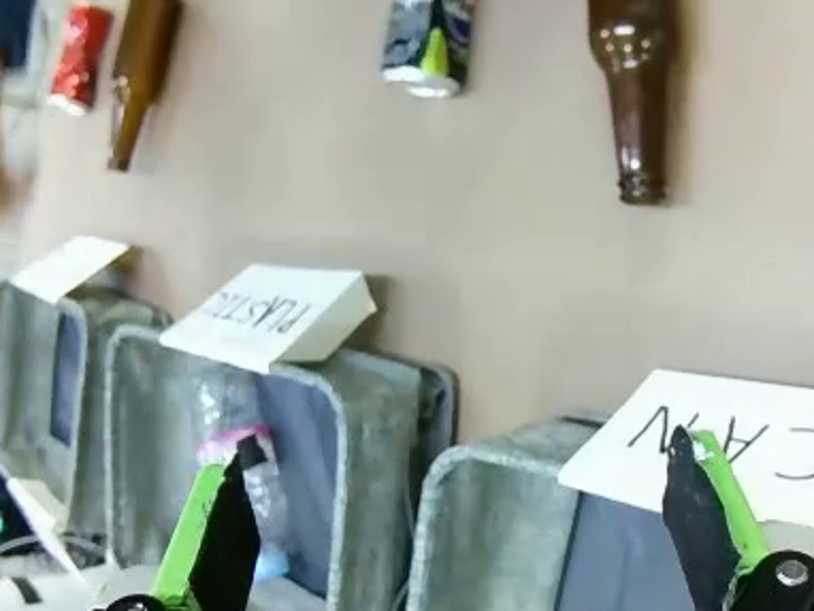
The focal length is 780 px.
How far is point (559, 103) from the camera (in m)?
0.457
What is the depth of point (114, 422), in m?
0.576
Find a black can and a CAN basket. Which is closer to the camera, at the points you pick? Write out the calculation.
Black can: pixel (431, 9), depth: about 46.9 cm
CAN basket: pixel (480, 558), depth: about 39.3 cm
Compare the depths: 39.3 < 46.9
Answer: CAN basket
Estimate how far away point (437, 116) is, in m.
0.522
